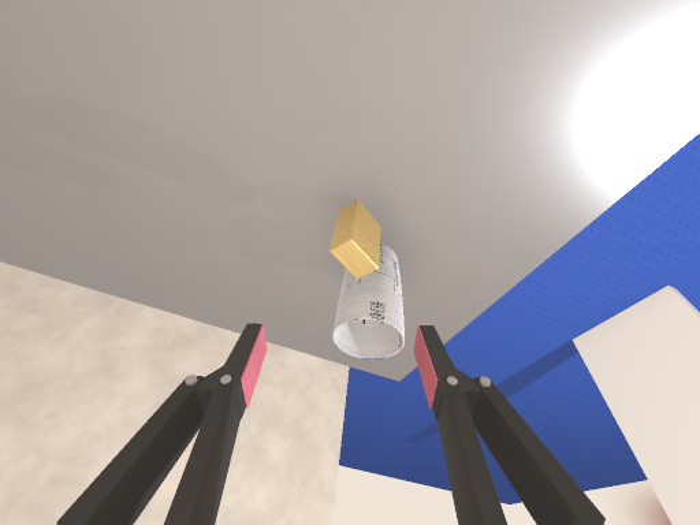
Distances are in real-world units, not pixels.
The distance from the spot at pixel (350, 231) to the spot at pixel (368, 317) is 62 millimeters.
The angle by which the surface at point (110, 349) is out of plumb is 0°.
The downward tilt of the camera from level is 48°.
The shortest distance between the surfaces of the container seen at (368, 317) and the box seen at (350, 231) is 5 millimeters.
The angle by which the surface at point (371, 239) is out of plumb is 0°.
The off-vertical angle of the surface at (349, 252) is 89°.
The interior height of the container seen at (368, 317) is 83 millimeters.
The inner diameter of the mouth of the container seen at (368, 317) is 52 millimeters.
